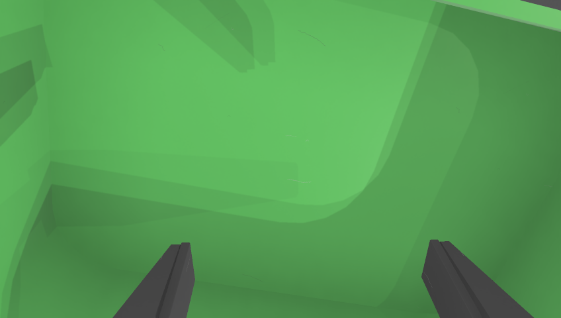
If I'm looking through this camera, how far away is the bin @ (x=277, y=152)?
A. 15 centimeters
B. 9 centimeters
A. 15 centimeters
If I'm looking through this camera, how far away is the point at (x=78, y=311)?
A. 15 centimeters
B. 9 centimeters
A. 15 centimeters
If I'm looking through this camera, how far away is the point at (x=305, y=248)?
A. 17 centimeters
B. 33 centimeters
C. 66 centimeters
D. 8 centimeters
A. 17 centimeters
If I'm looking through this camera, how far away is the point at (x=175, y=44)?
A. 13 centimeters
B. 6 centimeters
A. 13 centimeters
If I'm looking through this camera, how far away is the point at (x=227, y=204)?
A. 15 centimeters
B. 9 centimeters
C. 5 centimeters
A. 15 centimeters
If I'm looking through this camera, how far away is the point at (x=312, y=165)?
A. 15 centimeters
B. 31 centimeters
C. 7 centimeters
A. 15 centimeters
